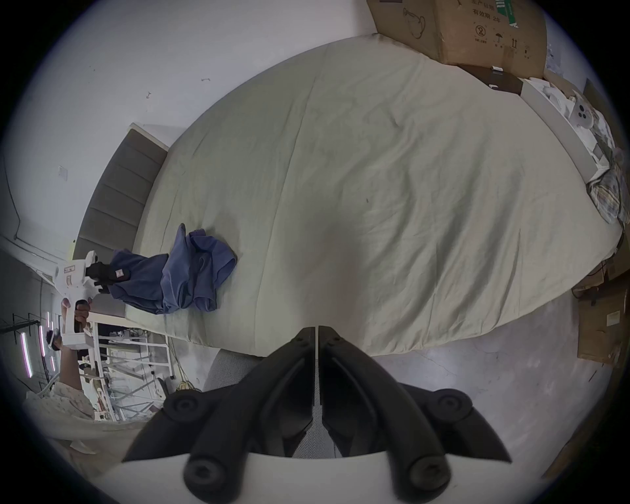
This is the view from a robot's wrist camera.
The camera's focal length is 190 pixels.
So how far away from us is the spot at (456,192) in this picture? Use a full sentence. Answer: The depth of the spot at (456,192) is 0.187m.
What's the distance to the spot at (207,260) from the camera position? Use a full sentence. Answer: Measured from the camera, the spot at (207,260) is 0.305m away.
Compute the depth of the spot at (398,185) in camera coordinates. Use a full sentence. Answer: The estimated depth of the spot at (398,185) from the camera is 0.221m.
